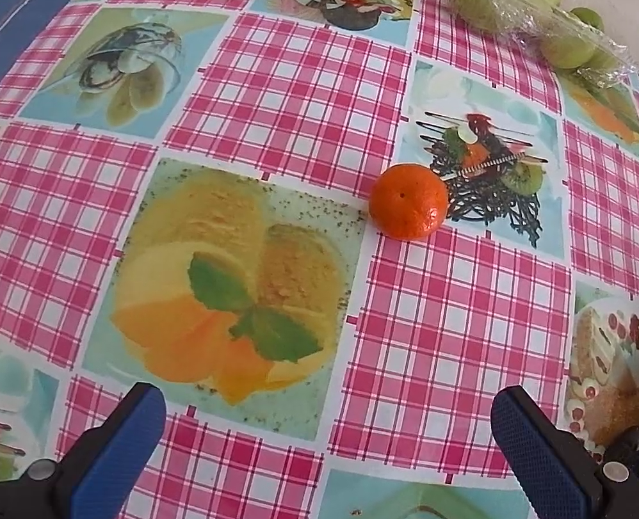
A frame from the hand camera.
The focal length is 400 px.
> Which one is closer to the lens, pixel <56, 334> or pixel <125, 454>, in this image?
pixel <125, 454>
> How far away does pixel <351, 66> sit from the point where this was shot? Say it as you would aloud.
twenty-three centimetres
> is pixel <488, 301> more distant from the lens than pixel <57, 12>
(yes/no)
no
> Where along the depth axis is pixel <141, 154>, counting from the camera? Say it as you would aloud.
nineteen centimetres
